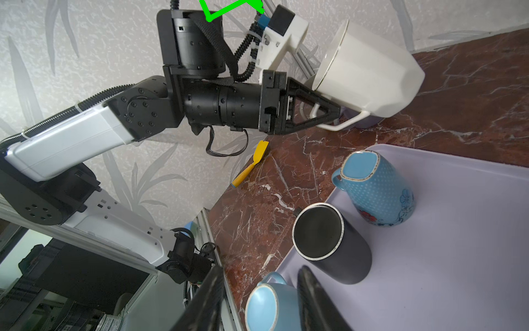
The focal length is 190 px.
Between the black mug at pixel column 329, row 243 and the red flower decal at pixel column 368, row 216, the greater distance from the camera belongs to the red flower decal.
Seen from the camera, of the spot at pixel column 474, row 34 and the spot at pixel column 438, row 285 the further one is the spot at pixel column 474, row 34.
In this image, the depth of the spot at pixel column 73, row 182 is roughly 32.0 centimeters.
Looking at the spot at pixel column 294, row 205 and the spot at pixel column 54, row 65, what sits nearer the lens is the spot at pixel column 294, row 205.
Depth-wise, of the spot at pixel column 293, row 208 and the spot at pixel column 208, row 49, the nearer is the spot at pixel column 208, row 49.
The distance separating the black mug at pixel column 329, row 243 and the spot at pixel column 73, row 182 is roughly 42.3 centimeters.
